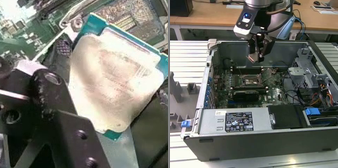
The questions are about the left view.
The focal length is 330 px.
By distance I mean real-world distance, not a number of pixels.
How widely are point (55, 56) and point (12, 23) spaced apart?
18.1cm

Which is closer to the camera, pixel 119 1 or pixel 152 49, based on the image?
pixel 152 49

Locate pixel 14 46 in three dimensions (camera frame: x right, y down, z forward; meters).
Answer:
(-0.067, -0.036, 0.316)

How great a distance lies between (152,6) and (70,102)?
0.21m

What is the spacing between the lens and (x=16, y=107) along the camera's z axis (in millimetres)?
105

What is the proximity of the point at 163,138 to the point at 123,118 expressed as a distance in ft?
0.10

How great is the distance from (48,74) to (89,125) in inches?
1.24

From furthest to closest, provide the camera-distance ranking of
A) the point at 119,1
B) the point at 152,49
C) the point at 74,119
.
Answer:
the point at 119,1 > the point at 152,49 > the point at 74,119

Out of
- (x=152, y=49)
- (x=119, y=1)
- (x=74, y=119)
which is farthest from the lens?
(x=119, y=1)

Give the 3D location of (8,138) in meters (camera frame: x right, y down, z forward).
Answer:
(-0.025, 0.018, 0.109)

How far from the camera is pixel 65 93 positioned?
0.358 feet

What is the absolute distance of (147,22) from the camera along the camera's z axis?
0.972 ft

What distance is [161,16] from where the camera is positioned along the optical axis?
0.965 ft

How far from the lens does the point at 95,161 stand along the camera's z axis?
0.08 meters

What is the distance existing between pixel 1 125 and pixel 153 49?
7.3 cm

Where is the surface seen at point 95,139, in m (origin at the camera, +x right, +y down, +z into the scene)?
(0.003, 0.015, 0.087)

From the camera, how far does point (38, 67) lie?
0.417 ft

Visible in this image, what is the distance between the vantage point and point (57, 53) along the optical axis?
139mm

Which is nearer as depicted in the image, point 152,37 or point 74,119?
point 74,119

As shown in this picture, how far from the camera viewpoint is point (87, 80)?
14.5 cm

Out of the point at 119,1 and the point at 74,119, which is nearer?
the point at 74,119

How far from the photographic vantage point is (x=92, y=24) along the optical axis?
0.14 m

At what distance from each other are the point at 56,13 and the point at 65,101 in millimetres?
207
